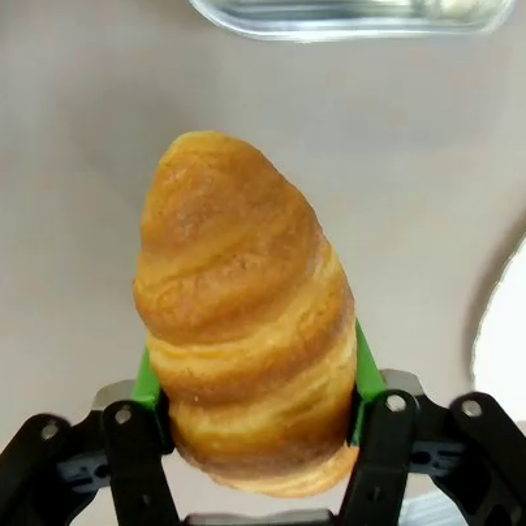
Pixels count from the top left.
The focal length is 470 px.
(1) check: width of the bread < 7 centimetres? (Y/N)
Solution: Y
